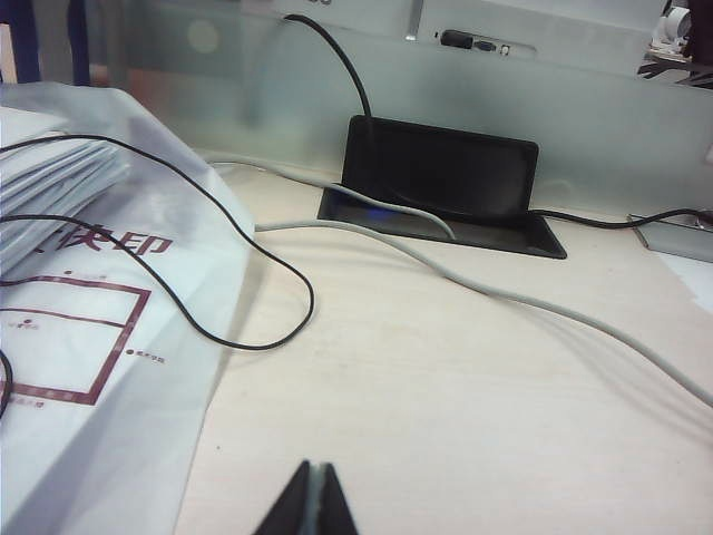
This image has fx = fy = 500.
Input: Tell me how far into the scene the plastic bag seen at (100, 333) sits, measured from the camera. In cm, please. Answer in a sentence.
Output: Measured from the camera, the plastic bag seen at (100, 333) is 29.2 centimetres away.
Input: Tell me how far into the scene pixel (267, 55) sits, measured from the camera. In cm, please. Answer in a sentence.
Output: Measured from the camera, pixel (267, 55) is 57.7 centimetres away.
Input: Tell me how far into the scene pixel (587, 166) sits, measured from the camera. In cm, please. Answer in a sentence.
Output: Measured from the camera, pixel (587, 166) is 63.1 centimetres away.
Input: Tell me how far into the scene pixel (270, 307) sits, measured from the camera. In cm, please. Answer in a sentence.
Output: Measured from the camera, pixel (270, 307) is 38.1 centimetres away.
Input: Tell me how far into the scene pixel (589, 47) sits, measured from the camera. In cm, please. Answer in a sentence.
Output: Measured from the camera, pixel (589, 47) is 68.0 centimetres away.
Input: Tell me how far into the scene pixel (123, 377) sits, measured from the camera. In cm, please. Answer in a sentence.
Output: Measured from the camera, pixel (123, 377) is 27.2 centimetres away.
